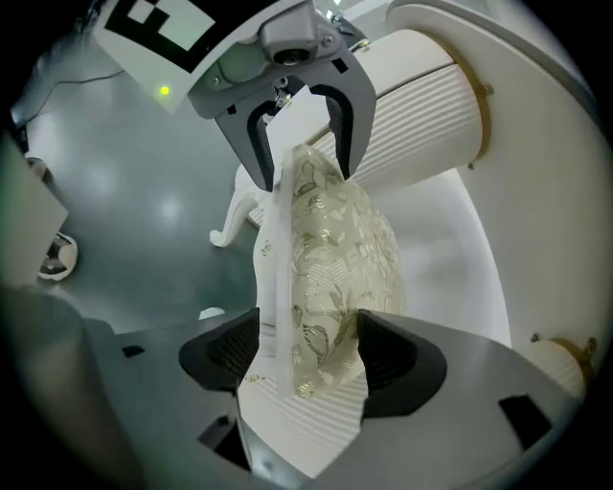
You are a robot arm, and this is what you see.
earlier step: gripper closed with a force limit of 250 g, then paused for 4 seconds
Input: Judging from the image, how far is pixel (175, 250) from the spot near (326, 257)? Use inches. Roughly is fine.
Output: Just about 18 inches.
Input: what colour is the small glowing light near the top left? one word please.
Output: green
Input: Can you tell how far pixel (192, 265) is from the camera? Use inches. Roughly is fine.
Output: I'd say 14 inches.
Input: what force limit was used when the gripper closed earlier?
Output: the force limit was 250 g.
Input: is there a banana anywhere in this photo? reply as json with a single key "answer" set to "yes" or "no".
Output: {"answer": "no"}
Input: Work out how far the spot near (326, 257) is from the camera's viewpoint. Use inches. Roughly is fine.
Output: Roughly 4 inches from the viewpoint.
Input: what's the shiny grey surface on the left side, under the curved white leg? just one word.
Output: floor
